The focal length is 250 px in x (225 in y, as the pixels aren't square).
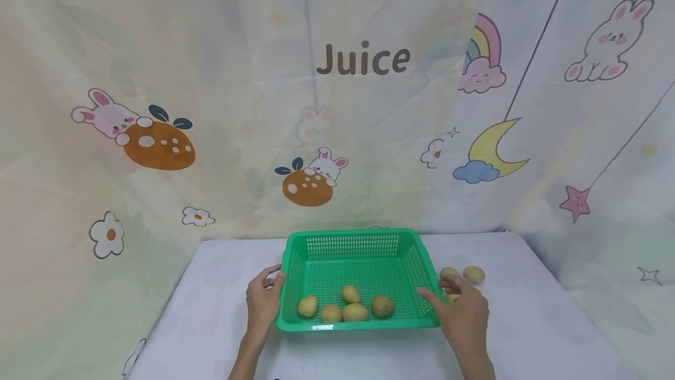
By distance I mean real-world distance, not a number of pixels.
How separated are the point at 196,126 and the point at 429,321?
685 mm

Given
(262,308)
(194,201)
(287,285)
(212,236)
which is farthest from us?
(212,236)

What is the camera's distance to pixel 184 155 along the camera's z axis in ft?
1.781

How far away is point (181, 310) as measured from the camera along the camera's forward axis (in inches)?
23.42

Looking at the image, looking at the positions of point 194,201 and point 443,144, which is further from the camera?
point 194,201

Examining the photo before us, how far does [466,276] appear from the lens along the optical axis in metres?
0.629

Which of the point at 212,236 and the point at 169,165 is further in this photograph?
the point at 212,236

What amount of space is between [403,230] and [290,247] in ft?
1.002

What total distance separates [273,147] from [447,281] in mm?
476

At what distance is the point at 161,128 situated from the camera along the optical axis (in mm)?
498

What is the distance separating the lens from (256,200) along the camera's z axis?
66.2cm

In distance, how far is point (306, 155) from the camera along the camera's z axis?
0.576 m

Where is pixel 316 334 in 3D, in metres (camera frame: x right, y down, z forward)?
(-0.042, 0.350, 0.535)

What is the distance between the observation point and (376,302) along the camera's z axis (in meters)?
0.563

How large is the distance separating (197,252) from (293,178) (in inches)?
16.14

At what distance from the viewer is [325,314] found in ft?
1.780

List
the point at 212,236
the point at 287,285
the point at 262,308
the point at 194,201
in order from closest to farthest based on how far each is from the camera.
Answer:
the point at 262,308
the point at 287,285
the point at 194,201
the point at 212,236

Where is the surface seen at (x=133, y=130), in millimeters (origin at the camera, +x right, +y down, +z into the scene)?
(-404, -131, 492)

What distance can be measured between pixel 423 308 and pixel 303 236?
1.119 ft

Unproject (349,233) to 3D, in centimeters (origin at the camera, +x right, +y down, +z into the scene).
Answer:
(3.7, 13.3, 67.2)

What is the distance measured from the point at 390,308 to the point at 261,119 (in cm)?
54.4

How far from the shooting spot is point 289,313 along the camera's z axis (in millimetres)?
514

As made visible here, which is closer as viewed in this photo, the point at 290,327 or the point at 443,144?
the point at 290,327
